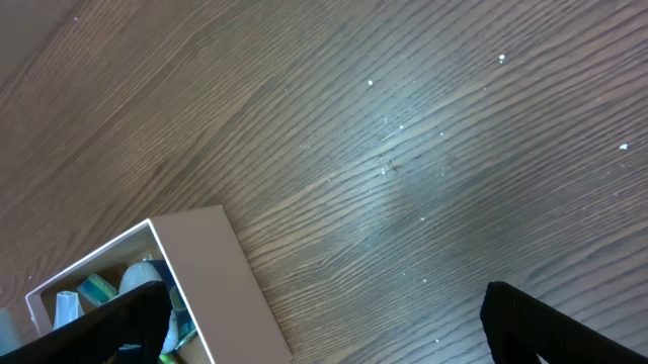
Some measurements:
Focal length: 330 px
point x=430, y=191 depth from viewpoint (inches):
12.0
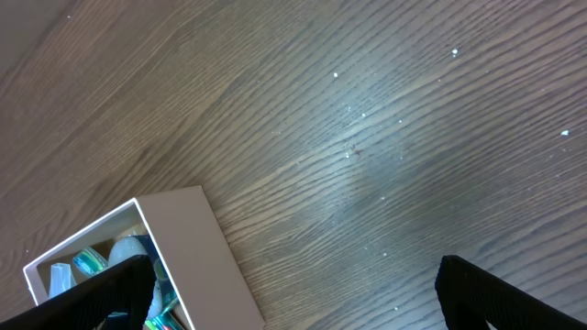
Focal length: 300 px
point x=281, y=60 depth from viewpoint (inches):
13.2
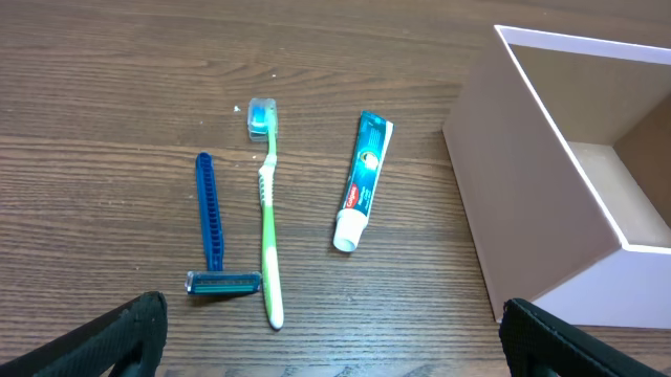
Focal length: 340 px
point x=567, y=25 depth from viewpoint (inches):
20.7
